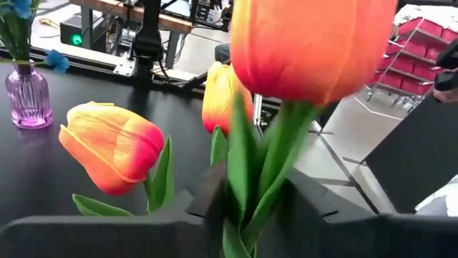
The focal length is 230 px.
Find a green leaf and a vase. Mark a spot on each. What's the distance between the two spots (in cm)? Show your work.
Green leaf: pixel (91, 207), depth ≈ 11.4 cm
Vase: pixel (26, 82), depth ≈ 41.8 cm
Gap across the image ≈ 32.9 cm
Depth gap = 41.8 - 11.4 = 30.4 cm
Straight-line distance = √(gap across the image² + depth gap²) = √(32.9² + 30.4²) = 44.8 cm
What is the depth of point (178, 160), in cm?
50.7
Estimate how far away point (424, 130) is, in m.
1.902
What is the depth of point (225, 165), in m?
0.095
